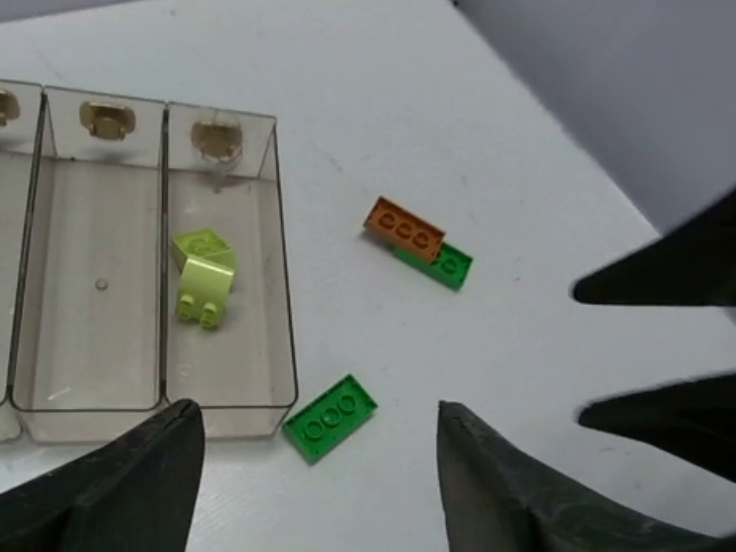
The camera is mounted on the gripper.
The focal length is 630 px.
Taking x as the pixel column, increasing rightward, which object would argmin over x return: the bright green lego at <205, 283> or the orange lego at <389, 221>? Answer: The bright green lego.
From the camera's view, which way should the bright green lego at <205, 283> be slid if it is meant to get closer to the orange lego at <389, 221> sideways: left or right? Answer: Right.
